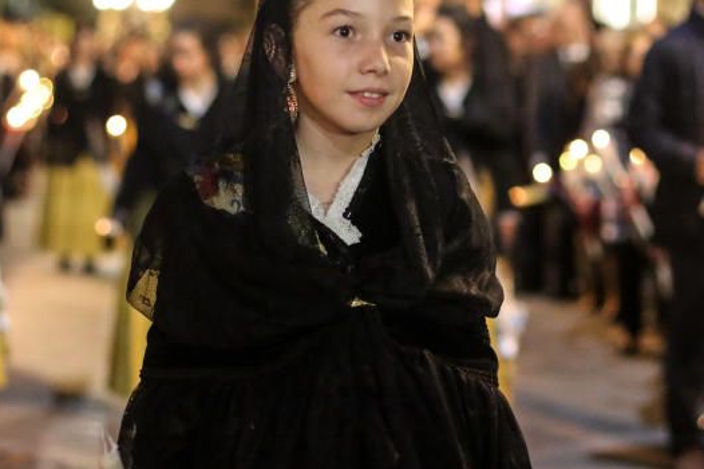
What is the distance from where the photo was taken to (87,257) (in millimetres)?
21134

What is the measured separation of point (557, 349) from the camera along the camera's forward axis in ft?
50.5

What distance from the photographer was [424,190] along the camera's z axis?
4.02m

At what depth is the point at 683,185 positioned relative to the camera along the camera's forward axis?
32.3 ft

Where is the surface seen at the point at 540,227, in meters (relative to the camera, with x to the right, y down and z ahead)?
(1.78, -0.07, 19.29)

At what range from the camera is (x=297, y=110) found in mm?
4072

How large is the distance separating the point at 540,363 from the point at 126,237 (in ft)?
10.1

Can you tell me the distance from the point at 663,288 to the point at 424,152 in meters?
11.4

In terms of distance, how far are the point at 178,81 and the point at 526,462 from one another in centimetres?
768

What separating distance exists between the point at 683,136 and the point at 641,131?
0.66 feet

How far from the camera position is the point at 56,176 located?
2100 centimetres

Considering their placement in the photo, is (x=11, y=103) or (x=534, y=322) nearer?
(x=534, y=322)

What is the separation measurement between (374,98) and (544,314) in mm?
14118

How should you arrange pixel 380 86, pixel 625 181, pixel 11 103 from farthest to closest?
pixel 11 103, pixel 625 181, pixel 380 86

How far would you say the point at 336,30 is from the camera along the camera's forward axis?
3.93 m

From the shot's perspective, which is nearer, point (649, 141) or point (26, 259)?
point (649, 141)

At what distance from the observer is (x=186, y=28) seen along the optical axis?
37.7ft

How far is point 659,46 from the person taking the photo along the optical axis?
994 cm

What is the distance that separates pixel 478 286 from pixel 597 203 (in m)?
12.5

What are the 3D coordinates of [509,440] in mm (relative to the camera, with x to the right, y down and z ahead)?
(307, 401, 3990)

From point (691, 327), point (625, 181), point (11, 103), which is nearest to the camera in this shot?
point (691, 327)

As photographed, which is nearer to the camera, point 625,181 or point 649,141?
point 649,141

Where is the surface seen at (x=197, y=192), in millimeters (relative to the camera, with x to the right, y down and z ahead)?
(-304, -83, 4010)
